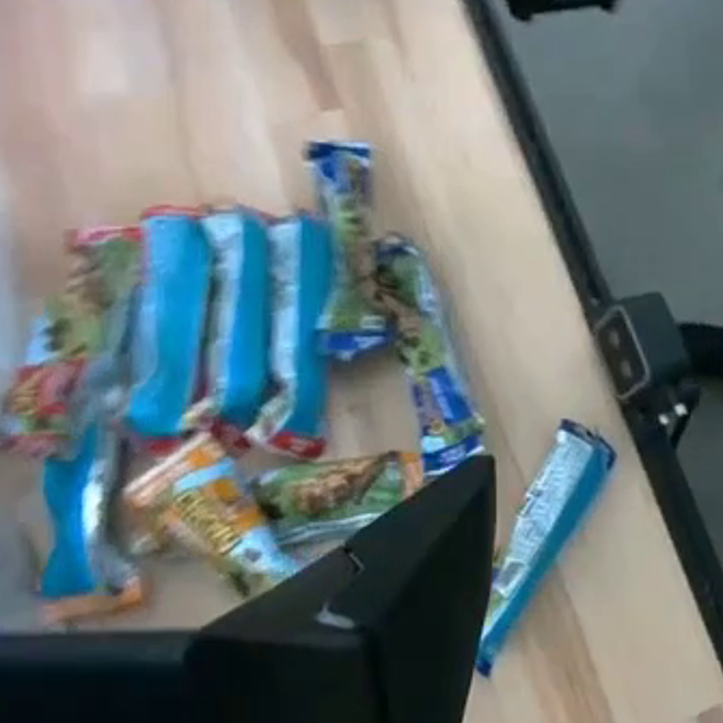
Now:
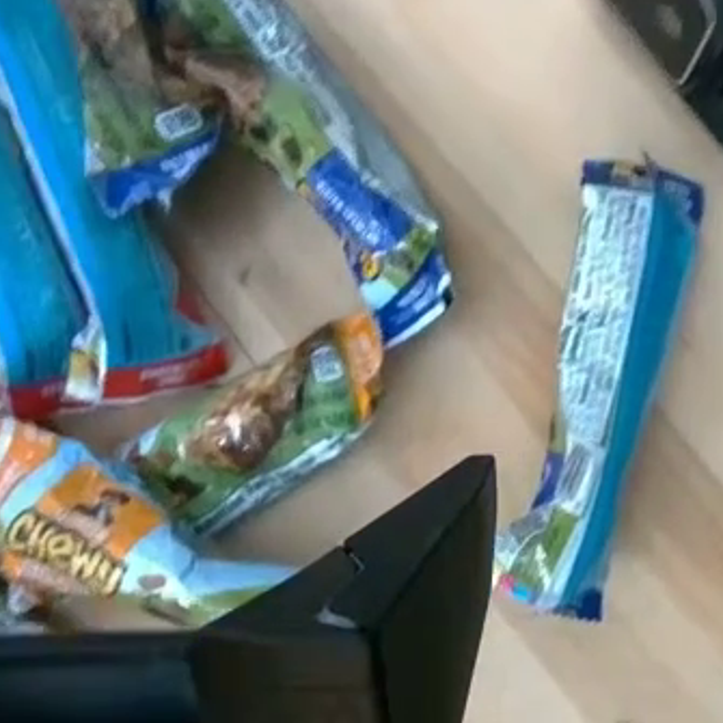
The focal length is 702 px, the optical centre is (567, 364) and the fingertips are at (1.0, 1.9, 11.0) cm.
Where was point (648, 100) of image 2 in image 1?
[604, 401]
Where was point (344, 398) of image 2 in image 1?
[396, 492]
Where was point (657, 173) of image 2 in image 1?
[597, 438]
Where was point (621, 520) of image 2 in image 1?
[522, 616]
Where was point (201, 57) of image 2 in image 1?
[393, 296]
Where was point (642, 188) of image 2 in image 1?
[588, 442]
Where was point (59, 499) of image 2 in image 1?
[215, 488]
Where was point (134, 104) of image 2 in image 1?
[358, 306]
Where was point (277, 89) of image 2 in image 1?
[426, 326]
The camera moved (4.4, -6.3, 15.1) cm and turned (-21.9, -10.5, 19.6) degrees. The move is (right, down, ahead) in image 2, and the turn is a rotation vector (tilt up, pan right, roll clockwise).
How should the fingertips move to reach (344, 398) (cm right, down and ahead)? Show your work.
Match in image 1: (396, 492)
Lens distortion: small
Corrected for the turn = (396, 492) rotated by (21.9, 10.5, -19.6) degrees = (533, 252)
Shift in x = 533 − 344 = 189 px
Pixels from centre = 533 − 567 = -34 px
Depth = (focal length × move right − pixels from centre × move ahead) / shift = (702 × 4.4 − (-34) × 15.1) / 189 = (3088.8 − (-513.4)) / 189 = 3602.2 / 189 = 19.1 cm
Right of the camera = (x − centre x) × depth / focal length = (344 − 567) × 19.1 / 702 = -6.1 cm
Down from the camera = (y − centre y) × depth / focal length = (398 − 364) × 19.1 / 702 = 0.9 cm
From the fingertips = (right, down, depth) − fingertips = (-6.1, 0.9, 19.1) − (1.0, 1.9, 11.0) = (-7.1, -1.0, 8.1) cm
Between the fingers? no
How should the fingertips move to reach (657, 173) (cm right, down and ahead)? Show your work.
Match in image 1: (597, 438)
Lens distortion: small
Corrected for the turn = (597, 438) rotated by (21.9, 10.5, -19.6) degrees = (708, 128)
Shift in x = 708 − 657 = 51 px
Pixels from centre = 708 − 567 = 141 px
Depth = (focal length × move right − pixels from centre × move ahead) / shift = (702 × 4.4 − 141 × 15.1) / 51 = (3088.8 − 2129.1) / 51 = 959.7 / 51 = 18.8 cm
Right of the camera = (x − centre x) × depth / focal length = (657 − 567) × 18.8 / 702 = 2.4 cm
Down from the camera = (y − centre y) × depth / focal length = (173 − 364) × 18.8 / 702 = -5.1 cm
From the fingertips = (right, down, depth) − fingertips = (2.4, -5.1, 18.8) − (1.0, 1.9, 11.0) = (1.4, -7.0, 7.8) cm
Between the fingers? no
